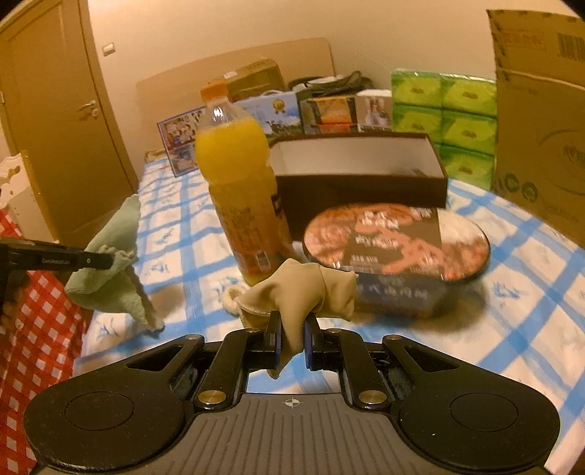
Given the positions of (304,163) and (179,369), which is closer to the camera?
(179,369)

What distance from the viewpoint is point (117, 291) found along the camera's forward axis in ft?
0.995

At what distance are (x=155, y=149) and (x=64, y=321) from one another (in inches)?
52.15

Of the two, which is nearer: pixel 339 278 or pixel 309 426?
pixel 309 426

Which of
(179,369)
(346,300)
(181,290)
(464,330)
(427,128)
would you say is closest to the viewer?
(179,369)

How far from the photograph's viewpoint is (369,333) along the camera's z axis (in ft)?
0.943

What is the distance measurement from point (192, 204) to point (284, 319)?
24.79 inches

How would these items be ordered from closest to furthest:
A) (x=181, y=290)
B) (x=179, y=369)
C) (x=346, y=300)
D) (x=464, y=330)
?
(x=179, y=369)
(x=346, y=300)
(x=464, y=330)
(x=181, y=290)

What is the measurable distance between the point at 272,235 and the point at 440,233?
204 millimetres

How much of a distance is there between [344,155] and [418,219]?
331 mm

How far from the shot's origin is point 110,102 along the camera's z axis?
4.238ft

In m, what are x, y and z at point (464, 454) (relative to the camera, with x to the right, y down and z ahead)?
(0.033, 0.038, 0.033)

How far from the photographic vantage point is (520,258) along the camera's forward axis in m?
0.309

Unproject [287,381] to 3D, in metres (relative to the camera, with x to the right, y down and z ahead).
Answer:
(-0.005, 0.133, 0.260)

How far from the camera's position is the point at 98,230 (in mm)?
1682

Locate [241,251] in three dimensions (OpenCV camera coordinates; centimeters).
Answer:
(-6.7, -0.1, 35.6)

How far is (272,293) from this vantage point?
0.459ft

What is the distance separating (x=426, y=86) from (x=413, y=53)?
85.5 centimetres

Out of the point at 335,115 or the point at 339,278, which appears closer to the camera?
the point at 339,278

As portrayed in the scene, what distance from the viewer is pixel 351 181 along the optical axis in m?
0.351

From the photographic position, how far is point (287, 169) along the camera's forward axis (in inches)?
25.38

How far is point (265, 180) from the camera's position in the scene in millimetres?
312

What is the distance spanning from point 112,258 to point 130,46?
1.779 metres
